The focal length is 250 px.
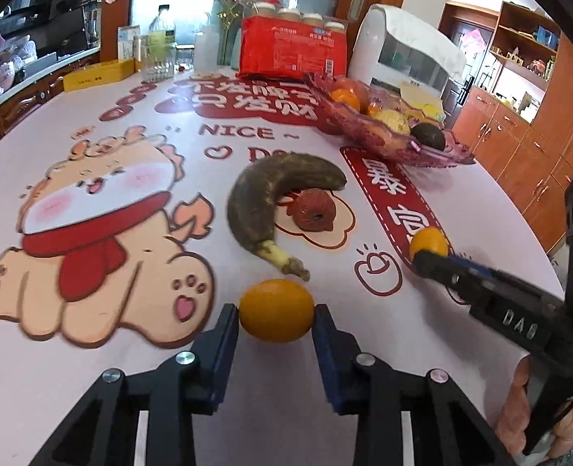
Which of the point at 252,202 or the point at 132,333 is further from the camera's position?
the point at 252,202

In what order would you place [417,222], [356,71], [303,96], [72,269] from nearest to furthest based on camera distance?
[72,269] < [417,222] < [303,96] < [356,71]

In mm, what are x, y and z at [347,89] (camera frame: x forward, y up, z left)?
(315, 208, -91)

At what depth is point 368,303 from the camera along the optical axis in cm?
16.2

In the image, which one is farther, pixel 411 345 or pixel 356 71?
pixel 356 71

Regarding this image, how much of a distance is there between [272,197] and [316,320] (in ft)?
0.322

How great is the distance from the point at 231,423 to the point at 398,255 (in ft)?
0.586

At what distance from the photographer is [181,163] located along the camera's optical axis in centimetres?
22.3

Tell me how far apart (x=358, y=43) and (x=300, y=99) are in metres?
0.332

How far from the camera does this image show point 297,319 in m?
0.107

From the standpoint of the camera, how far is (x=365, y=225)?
0.714 feet

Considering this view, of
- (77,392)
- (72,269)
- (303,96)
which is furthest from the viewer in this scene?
(303,96)

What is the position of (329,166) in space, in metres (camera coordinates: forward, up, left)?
(0.230, 0.063, -0.041)

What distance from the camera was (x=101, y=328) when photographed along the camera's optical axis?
0.352 ft

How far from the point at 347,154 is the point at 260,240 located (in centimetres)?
20.6

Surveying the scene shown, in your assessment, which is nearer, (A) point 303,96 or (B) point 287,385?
(B) point 287,385

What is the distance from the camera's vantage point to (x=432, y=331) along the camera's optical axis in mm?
156

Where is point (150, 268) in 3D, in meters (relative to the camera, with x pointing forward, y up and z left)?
(0.143, -0.022, 0.087)

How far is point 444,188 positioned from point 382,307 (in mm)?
273

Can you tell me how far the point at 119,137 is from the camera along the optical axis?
0.240m

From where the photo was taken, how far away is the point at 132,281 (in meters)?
0.133

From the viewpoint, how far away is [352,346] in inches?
3.26

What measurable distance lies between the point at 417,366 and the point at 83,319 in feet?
0.707
